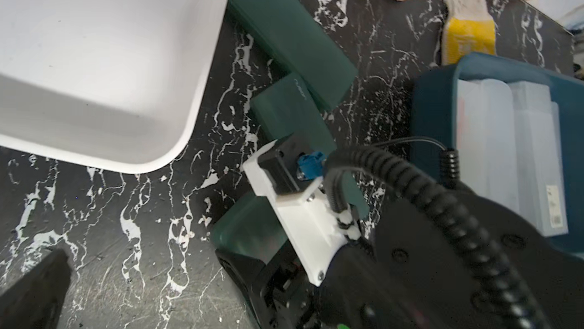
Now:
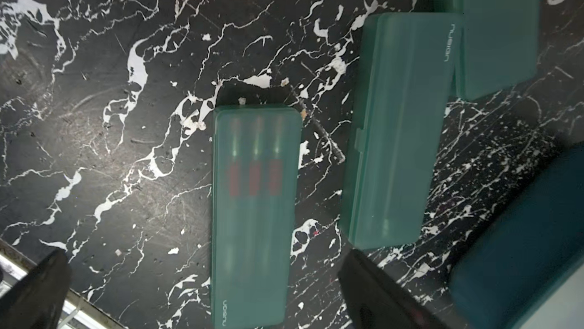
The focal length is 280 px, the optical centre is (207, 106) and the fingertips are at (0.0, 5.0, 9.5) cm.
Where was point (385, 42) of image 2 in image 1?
[266, 109]
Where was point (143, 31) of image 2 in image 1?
[122, 202]
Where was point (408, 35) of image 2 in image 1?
[275, 98]
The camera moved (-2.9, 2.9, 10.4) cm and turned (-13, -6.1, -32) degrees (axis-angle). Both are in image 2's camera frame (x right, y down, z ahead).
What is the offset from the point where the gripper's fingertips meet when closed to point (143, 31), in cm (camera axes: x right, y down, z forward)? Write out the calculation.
Match in image 1: (122, 202)
Lens distortion: small, but non-square pixels can throw off triangulation
Estimated depth ~ 20.9 cm
Right of the camera ~ -4.8 cm
Down from the camera ~ -5.3 cm
Offset = (right, down, depth) - fingertips = (-4.8, -5.3, 20.9) - (0.0, 5.0, 9.5) = (-4.8, -10.3, 11.4) cm
Is that point where the fingertips would close? no
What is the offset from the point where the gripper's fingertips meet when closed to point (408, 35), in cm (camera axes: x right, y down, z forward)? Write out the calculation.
Match in image 1: (275, 98)
Lens distortion: small
With the camera's turn undone = (275, 98) rotated by (13, 6.1, 32) degrees = (319, 83)
Disparity in x = 319 - 408 = -89 px
Pixels from centre = 319 - 207 = 112 px
Depth = (focal length * move right - pixels from centre * move ahead) / disparity = (280 * (-2.9) - 112 * 10.4) / (-89) = (-812 - 1164.8) / (-89) = -1976.8 / (-89) = 22.2 cm
Right of the camera ~ 16.1 cm
Down from the camera ~ -5.3 cm
Offset = (right, down, depth) - fingertips = (16.1, -5.3, 22.2) - (0.0, 5.0, 9.5) = (16.1, -10.3, 12.7) cm
Is that point where the fingertips would close? no
